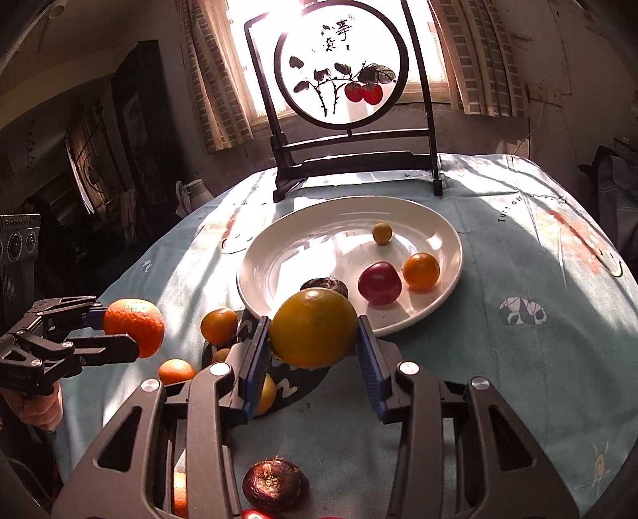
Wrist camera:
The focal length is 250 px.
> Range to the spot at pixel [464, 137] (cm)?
Measured from the camera, the spot at pixel [464, 137] is 82.1 cm away.
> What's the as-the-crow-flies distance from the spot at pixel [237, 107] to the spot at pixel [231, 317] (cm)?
The distance separating the spot at pixel [237, 107] and the spot at pixel [231, 317] is roughly 121.1 cm.
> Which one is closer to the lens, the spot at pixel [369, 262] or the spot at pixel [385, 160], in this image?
The nearer to the camera, of the spot at pixel [369, 262] and the spot at pixel [385, 160], is the spot at pixel [369, 262].
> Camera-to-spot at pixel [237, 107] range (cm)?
Measured from the camera, the spot at pixel [237, 107] is 104.2 cm away.
